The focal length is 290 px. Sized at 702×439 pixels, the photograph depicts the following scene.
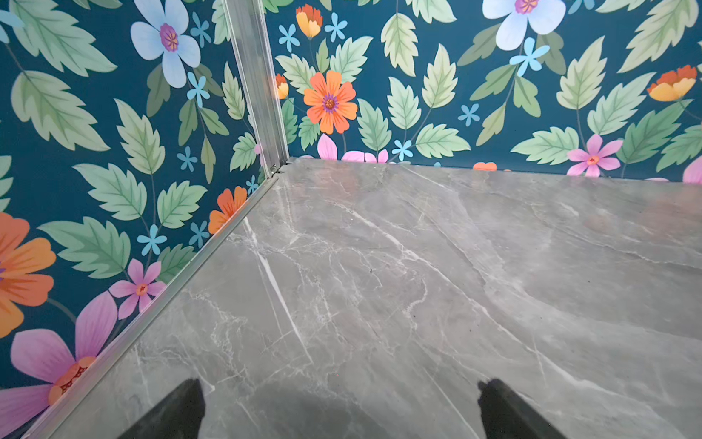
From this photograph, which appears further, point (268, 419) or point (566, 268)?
point (566, 268)

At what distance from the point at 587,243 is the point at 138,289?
46.7 centimetres

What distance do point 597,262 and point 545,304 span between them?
79 mm

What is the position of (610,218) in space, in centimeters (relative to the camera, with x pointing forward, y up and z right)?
(31.0, 0.1, 27.4)

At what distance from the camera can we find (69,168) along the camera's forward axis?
241 millimetres

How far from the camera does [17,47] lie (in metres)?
0.205

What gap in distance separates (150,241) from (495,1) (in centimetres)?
47.3

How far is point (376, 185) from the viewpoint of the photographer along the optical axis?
392 millimetres

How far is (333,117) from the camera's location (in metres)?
0.467

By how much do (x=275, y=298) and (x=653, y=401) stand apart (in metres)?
0.265

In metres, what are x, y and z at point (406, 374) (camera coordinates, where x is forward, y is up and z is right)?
(0.193, -0.100, 0.038)

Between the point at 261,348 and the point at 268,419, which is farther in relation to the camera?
the point at 261,348

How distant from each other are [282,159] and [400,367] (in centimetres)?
40.7

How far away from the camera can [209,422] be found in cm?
17.5

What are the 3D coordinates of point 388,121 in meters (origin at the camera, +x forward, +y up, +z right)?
(0.446, 0.140, 0.056)

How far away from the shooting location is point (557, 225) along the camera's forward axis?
1.001ft

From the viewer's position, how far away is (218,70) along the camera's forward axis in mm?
395

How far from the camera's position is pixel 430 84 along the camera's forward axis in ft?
1.333

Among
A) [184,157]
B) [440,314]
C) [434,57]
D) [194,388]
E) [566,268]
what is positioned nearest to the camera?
[194,388]

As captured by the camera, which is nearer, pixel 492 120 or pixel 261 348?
pixel 261 348

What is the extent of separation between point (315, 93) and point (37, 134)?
1.067 feet

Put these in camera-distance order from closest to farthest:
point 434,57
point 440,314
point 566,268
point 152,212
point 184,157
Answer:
point 440,314 < point 566,268 < point 152,212 < point 184,157 < point 434,57

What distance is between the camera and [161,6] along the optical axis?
30.9cm
